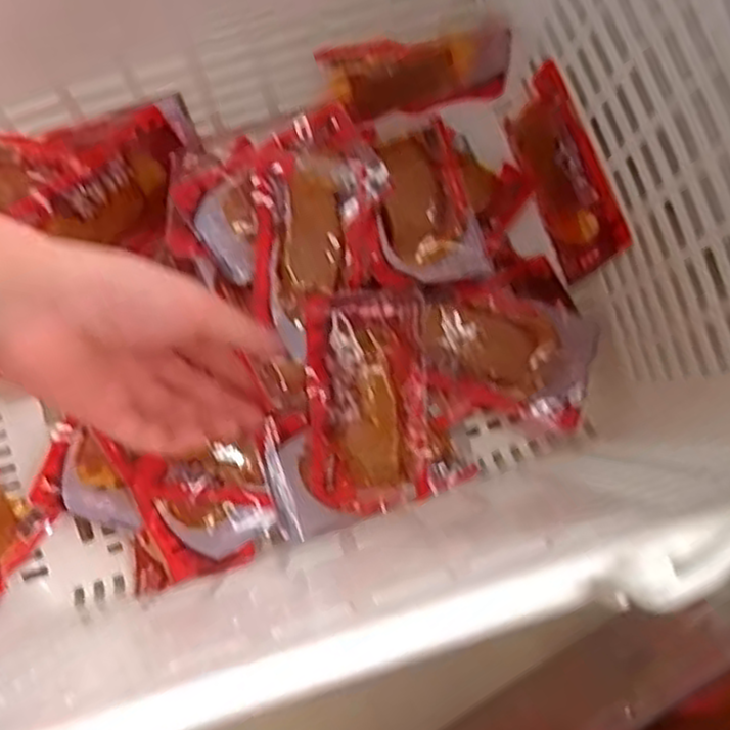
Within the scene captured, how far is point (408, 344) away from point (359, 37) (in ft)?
0.545

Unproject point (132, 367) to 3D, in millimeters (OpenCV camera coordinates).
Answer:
(-107, 1, 352)

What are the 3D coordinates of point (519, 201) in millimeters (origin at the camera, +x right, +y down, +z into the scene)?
(93, -98, 459)

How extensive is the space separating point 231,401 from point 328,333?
65 millimetres

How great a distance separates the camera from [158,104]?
40.9cm

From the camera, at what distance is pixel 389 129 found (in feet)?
1.535

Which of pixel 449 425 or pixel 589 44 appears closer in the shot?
pixel 589 44

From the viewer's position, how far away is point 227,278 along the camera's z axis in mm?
415

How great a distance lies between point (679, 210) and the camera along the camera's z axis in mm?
357

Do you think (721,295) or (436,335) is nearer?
(721,295)

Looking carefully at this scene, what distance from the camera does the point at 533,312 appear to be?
439 mm

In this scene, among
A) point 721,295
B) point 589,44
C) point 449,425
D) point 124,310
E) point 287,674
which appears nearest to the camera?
point 287,674

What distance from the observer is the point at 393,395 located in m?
0.421

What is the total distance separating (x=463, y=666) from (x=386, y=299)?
0.211 m

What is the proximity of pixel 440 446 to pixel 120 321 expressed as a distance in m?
0.205

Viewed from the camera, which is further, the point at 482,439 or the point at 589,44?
the point at 482,439

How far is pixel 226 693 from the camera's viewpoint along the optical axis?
0.216 m

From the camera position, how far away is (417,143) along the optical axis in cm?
45.4

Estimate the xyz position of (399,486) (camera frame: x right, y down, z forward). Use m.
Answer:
(0.019, 0.067, 0.424)

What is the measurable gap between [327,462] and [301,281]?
9.9 cm

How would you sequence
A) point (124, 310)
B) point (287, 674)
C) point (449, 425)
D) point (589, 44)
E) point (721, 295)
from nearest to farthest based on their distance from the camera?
point (287, 674), point (124, 310), point (721, 295), point (589, 44), point (449, 425)

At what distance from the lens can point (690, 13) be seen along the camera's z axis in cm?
31.2

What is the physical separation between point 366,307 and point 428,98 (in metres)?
0.140
